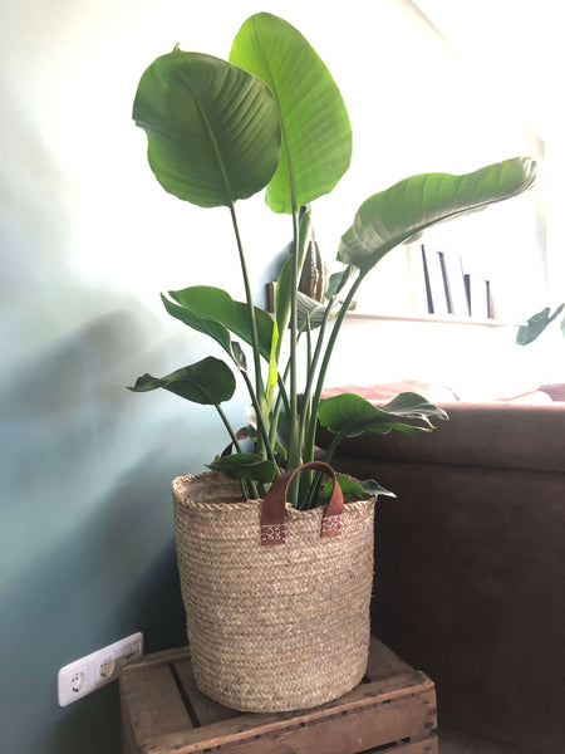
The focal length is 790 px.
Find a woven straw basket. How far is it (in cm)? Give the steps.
Pixel: (273, 592)
Edges: (235, 481), (310, 705)
Apparent span = √((310 − 235)² + (705 − 481)²) = 236 px
Physical span ≈ 35.7 cm
Depth = focal length × physical span / apparent span = 790 × 35.7 / 236 = 119.5 cm
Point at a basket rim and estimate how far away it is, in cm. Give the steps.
Pixel: (246, 504)
Edges: (171, 486), (372, 504)
Apparent span = √((372 − 171)² + (504 − 486)²) = 202 px
Physical span ≈ 31.2 cm
Depth = focal length × physical span / apparent span = 790 × 31.2 / 202 = 122.0 cm
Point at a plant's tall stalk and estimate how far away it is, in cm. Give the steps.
Pixel: (252, 323)
Edges: (232, 202), (265, 451)
Apparent span = √((265 − 232)² + (451 − 202)²) = 251 px
Physical span ≈ 41.2 cm
Depth = focal length × physical span / apparent span = 790 × 41.2 / 251 = 129.7 cm
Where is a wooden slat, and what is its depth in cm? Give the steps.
Pixel: (322, 723)
Edges: (151, 750), (435, 703)
Apparent span = √((435 − 151)² + (750 − 703)²) = 288 px
Physical span ≈ 44.0 cm
Depth = focal length × physical span / apparent span = 790 × 44.0 / 288 = 120.7 cm
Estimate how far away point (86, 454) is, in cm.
142.0
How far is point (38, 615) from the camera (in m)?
1.337
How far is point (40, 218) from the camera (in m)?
1.366
